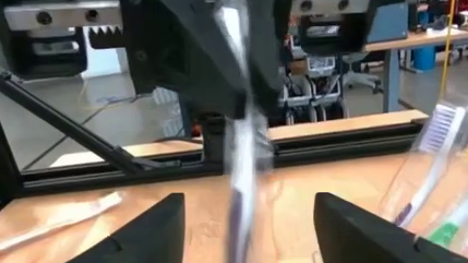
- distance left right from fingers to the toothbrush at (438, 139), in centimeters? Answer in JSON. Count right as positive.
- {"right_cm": 12}
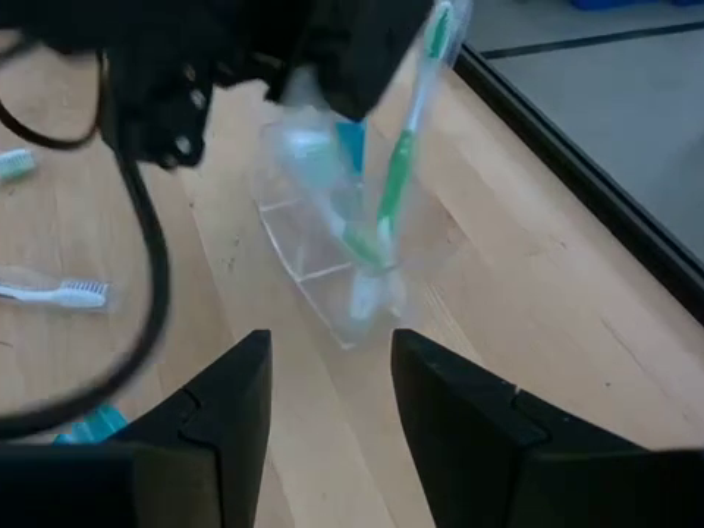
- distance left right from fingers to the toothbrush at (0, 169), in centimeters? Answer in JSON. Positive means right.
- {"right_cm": -22}
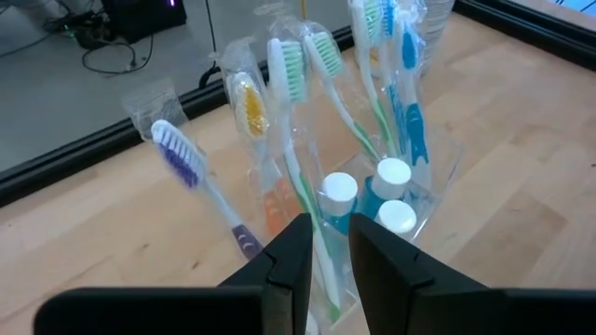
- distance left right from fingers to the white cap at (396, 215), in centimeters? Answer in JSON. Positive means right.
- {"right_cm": 5}
